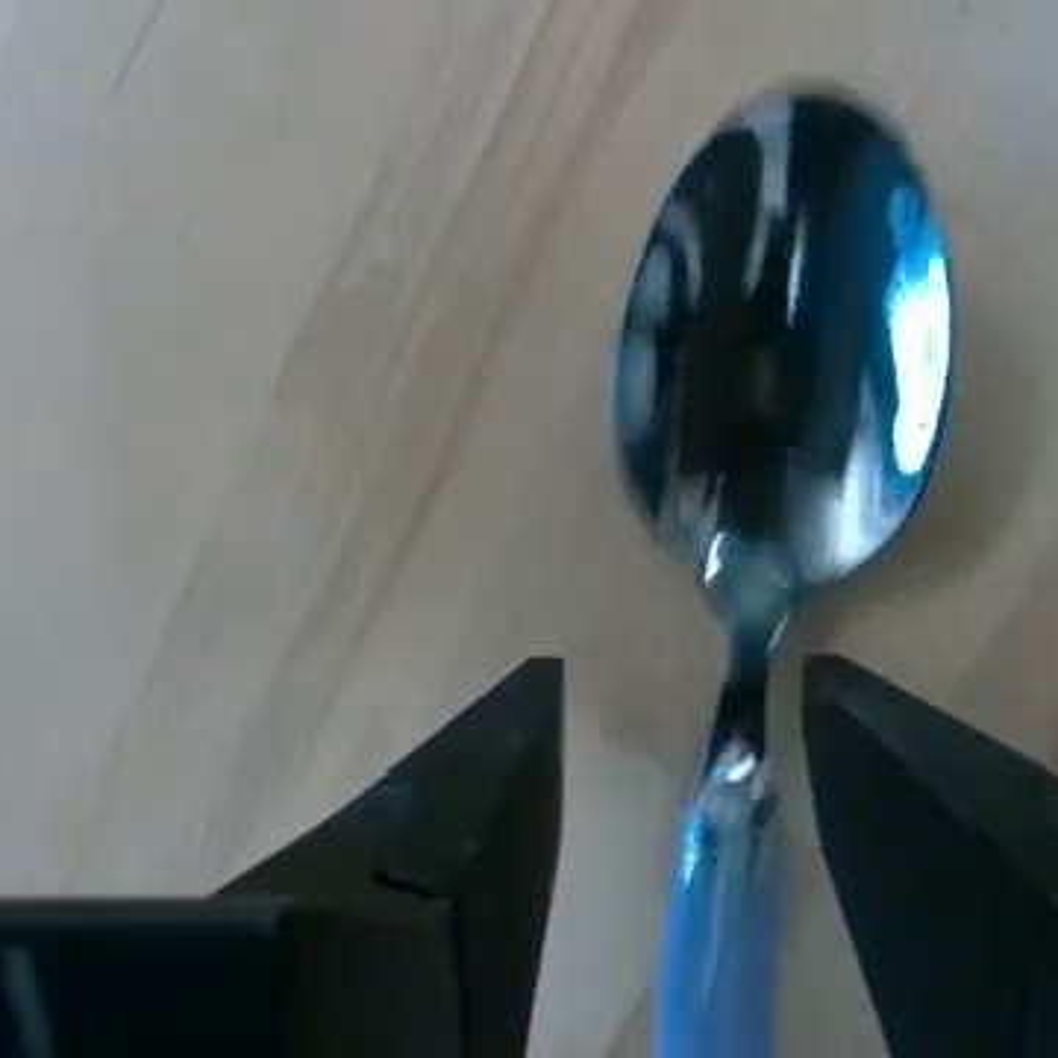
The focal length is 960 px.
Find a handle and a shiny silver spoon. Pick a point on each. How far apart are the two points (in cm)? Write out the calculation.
Handle: pixel (727, 883), depth ≈ 11.0 cm
Shiny silver spoon: pixel (786, 336), depth ≈ 9.4 cm
Gap in the image plane ≈ 6.0 cm
Depth gap = 11.0 − 9.4 = 1.6 cm
Distance = √(gap in the image plane² + depth gap²) = √(6.0² + 1.6²) = 6.2 cm
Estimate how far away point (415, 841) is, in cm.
6.3
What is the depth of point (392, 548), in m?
0.120
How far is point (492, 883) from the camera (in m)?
0.065
